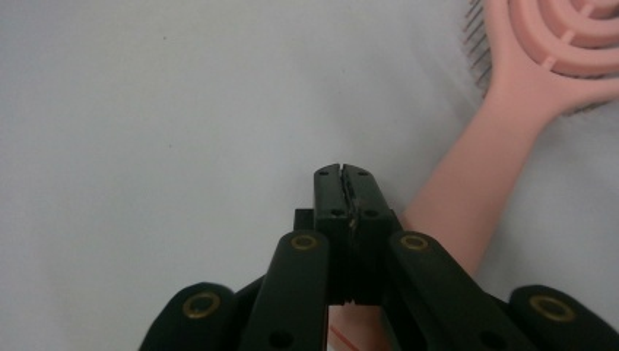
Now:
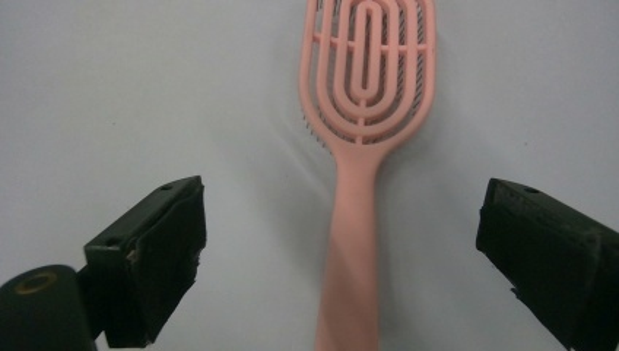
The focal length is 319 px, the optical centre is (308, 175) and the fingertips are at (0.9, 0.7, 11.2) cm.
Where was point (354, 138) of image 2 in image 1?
[542, 58]
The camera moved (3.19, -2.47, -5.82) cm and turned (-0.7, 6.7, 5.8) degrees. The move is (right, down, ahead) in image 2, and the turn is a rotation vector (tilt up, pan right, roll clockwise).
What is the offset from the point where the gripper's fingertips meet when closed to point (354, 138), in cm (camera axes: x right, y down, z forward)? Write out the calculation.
Same point in image 1: (542, 58)
Lens distortion: small
Without the rotation = (542, 58) rotated by (0.7, -6.7, -5.8) degrees = (478, 42)
Shift in x = 478 - 354 = 124 px
Pixels from centre = 478 - 308 = 170 px
Depth = (focal length * move right - pixels from centre * move ahead) / shift = (319 * 3.19 - 170 * (-5.82)) / 124 = (1017.61 - (-989.4)) / 124 = 2007.01 / 124 = 16.2 cm
Right of the camera = (x - centre x) * depth / focal length = (354 - 308) * 16.2 / 319 = 2.3 cm
Down from the camera = (y - centre y) * depth / focal length = (138 - 175) * 16.2 / 319 = -1.9 cm
From the fingertips = (right, down, depth) - fingertips = (2.3, -1.9, 16.2) - (0.9, 0.7, 11.2) = (1.4, -2.6, 5.0) cm
Between the fingers? no
